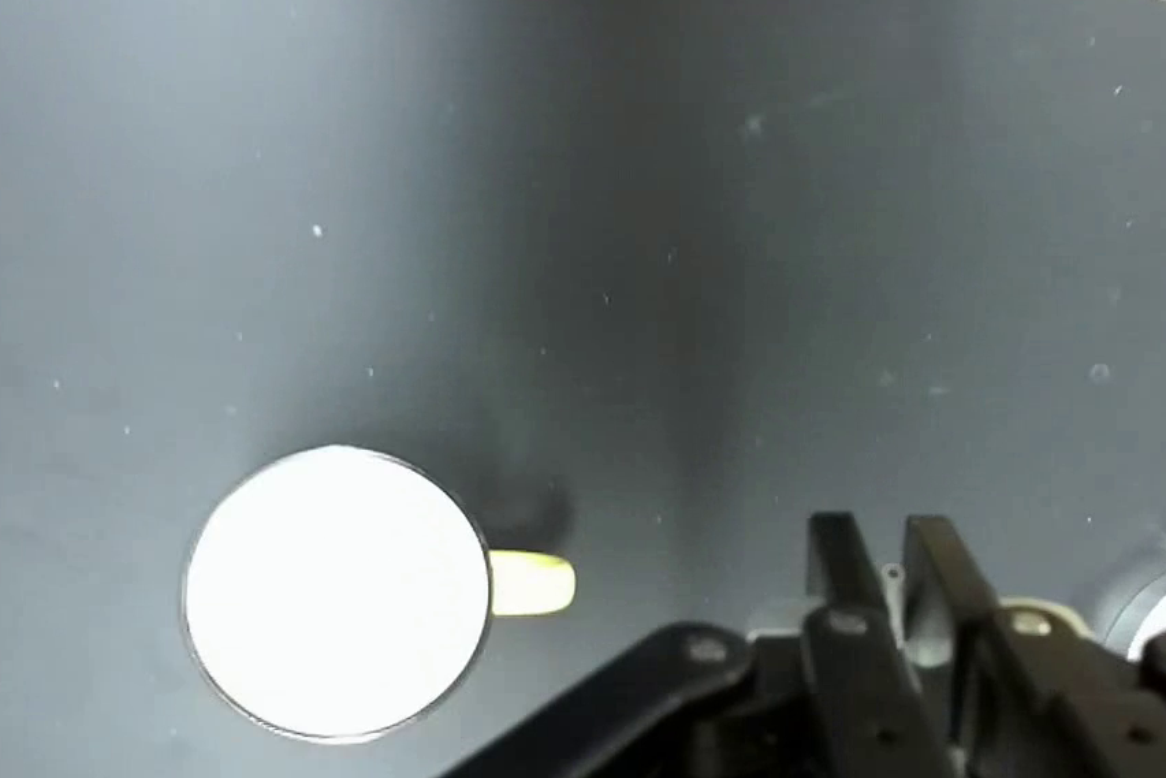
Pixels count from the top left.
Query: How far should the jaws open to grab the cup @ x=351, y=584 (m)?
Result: 0.093 m
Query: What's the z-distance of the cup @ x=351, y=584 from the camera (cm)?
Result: 32.4 cm
